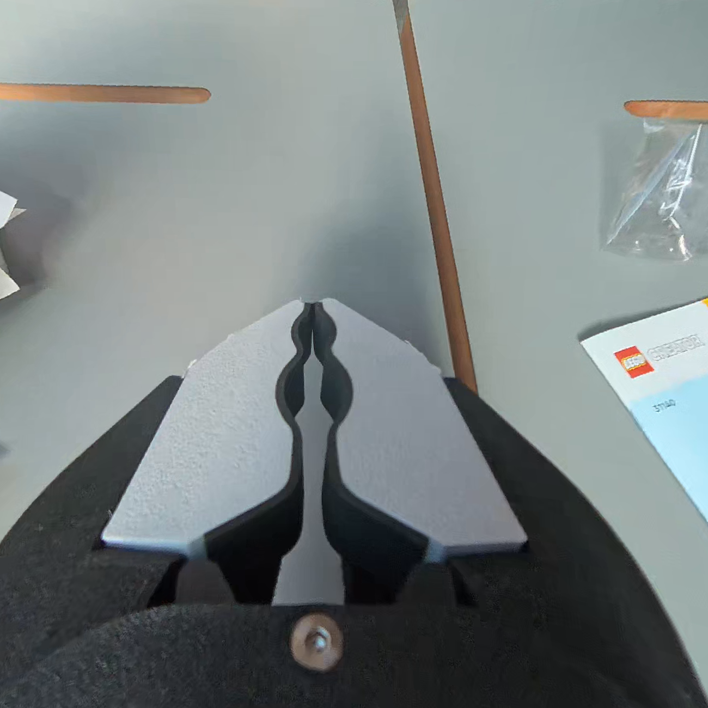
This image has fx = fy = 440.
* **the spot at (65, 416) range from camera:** 8.0 in
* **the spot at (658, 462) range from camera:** 8.9 in
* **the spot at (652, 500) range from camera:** 8.6 in
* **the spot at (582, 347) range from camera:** 9.9 in
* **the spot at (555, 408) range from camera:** 9.2 in
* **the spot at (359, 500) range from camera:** 2.8 in
